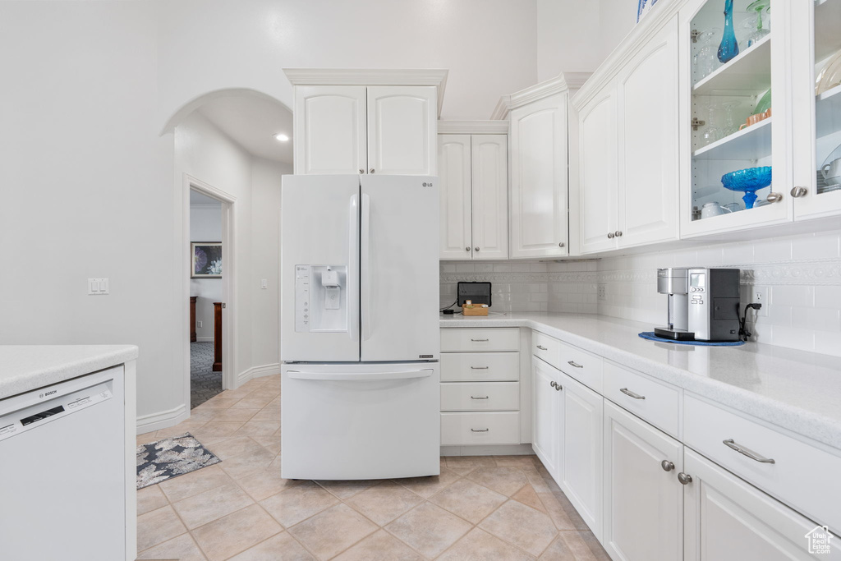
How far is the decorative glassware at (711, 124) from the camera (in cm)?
130.4
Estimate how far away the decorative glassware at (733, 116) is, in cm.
123.4
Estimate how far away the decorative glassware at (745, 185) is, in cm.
115.1
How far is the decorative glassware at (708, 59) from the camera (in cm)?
131.2
